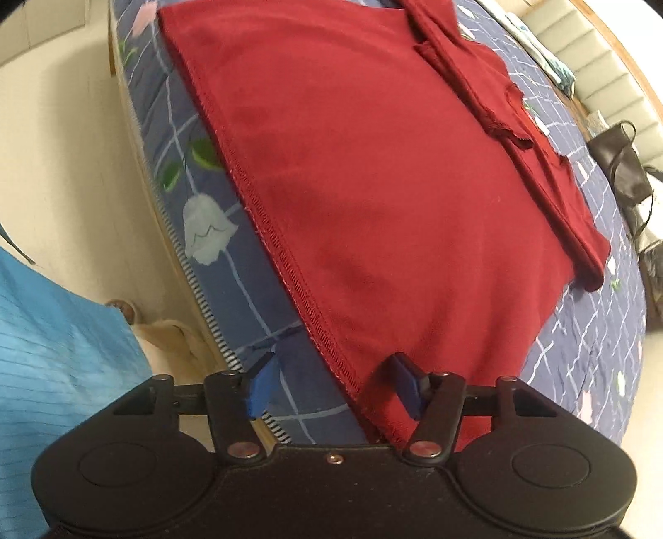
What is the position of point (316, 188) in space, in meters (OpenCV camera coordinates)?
(-0.009, -0.050, 0.151)

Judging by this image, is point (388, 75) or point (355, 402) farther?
point (388, 75)

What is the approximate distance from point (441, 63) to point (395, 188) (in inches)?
8.59

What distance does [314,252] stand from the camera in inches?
5.70

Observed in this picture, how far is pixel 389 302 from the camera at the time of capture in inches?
5.98

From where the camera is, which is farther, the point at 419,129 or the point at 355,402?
the point at 419,129

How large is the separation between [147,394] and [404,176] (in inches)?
6.77

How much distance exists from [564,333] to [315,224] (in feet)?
0.794

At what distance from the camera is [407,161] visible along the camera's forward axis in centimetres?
18.3

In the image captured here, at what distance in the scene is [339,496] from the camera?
4.5 cm

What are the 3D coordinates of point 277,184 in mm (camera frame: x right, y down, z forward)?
(-29, -50, 146)

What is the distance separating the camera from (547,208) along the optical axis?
265 millimetres

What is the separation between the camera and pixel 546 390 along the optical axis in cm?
18.5

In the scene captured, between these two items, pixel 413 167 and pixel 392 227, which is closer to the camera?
pixel 392 227

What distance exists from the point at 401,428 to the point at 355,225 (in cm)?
10.0

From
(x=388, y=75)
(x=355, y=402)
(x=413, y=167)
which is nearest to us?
(x=355, y=402)

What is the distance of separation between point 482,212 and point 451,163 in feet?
0.138

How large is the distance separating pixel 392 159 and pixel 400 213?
3.8 cm

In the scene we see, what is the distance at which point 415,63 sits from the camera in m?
0.240

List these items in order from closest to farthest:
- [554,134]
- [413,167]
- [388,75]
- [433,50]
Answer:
[413,167], [388,75], [433,50], [554,134]

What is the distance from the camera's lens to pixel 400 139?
187 millimetres

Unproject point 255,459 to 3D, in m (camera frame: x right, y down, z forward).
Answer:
(-0.016, 0.034, 0.053)

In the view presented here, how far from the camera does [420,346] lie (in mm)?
151
